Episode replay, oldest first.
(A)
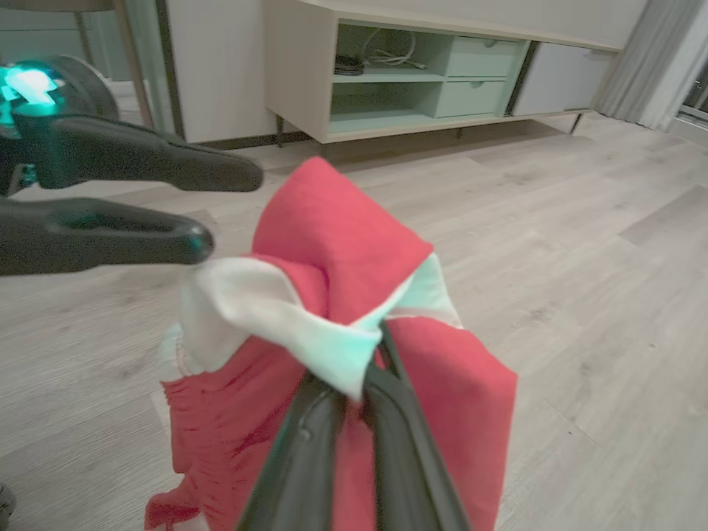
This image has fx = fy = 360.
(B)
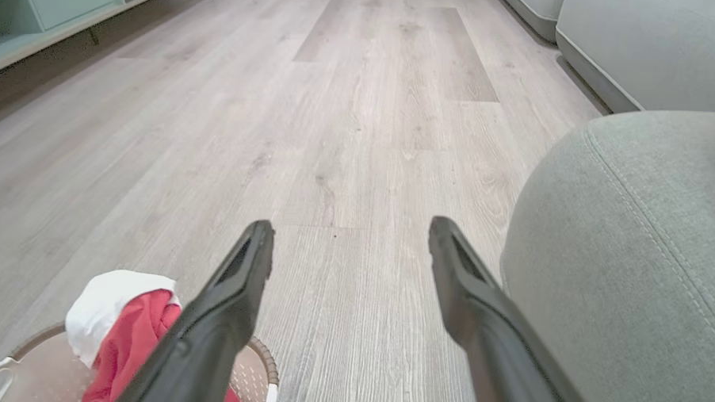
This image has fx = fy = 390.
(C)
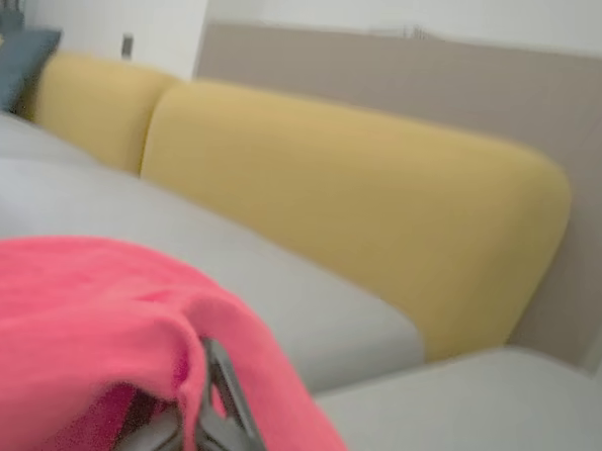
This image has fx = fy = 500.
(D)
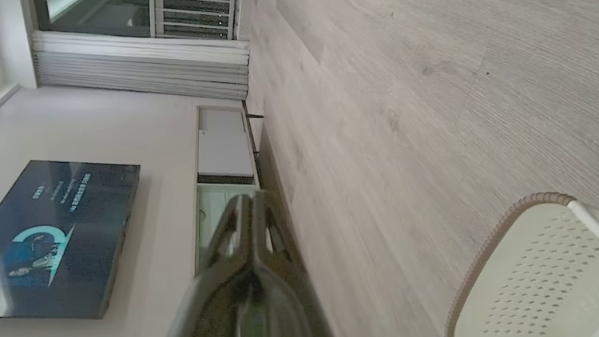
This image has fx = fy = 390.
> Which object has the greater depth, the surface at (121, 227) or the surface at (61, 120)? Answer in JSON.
{"answer": "surface at (61, 120)"}
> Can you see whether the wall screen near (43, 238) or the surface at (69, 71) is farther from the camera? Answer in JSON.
{"answer": "surface at (69, 71)"}
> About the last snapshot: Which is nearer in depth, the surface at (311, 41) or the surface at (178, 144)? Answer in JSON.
{"answer": "surface at (311, 41)"}
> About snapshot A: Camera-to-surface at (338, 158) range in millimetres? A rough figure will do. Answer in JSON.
{"answer_mm": 1573}
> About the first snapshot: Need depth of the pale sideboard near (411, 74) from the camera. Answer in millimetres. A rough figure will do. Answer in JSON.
{"answer_mm": 1383}
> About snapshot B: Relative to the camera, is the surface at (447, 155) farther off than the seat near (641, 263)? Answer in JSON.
{"answer": true}
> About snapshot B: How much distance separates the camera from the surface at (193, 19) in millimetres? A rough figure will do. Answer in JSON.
{"answer_mm": 2081}
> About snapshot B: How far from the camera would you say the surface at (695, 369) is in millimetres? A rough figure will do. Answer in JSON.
{"answer_mm": 236}
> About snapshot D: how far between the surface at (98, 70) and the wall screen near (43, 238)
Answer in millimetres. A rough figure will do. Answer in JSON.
{"answer_mm": 2386}
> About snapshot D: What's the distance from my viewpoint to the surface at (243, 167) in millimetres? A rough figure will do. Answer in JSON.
{"answer_mm": 2310}
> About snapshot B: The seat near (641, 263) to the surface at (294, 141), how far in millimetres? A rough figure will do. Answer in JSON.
{"answer_mm": 886}
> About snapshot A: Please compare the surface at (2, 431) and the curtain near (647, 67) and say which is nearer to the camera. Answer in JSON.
{"answer": "surface at (2, 431)"}
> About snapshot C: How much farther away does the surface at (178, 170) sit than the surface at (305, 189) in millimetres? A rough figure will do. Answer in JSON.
{"answer_mm": 340}
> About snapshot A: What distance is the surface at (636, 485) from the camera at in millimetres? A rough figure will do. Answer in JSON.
{"answer_mm": 633}
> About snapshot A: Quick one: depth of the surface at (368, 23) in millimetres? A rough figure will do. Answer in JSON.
{"answer_mm": 1128}
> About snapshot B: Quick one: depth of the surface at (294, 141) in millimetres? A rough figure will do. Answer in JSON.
{"answer_mm": 1068}
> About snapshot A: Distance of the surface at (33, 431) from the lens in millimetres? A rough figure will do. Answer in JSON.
{"answer_mm": 570}
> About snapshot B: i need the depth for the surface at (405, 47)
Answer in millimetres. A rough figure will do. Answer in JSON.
{"answer_mm": 1679}
